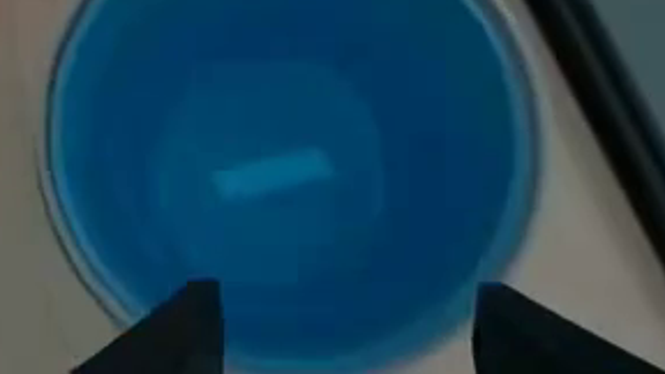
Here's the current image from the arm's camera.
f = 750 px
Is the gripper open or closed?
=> The gripper is open, with its two fingers apart.
How far off is pixel column 167, row 317 from the blue-teal bowl located at column 294, row 132? Answer in a sentence.
=> Measured point to point, the blue-teal bowl located at column 294, row 132 and pixel column 167, row 317 are 22.0cm apart.
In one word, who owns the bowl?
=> Unknown; the photo can't tell.
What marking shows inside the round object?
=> There is a pale, slanted rectangular patch near its middle.
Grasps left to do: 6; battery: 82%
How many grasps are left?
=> 6 grasps
What depth does the camera see the blue-teal bowl located at column 294, row 132 at? Answer in a sentence.
=> The distance from the camera to the blue-teal bowl located at column 294, row 132 comes out to 30.4cm.
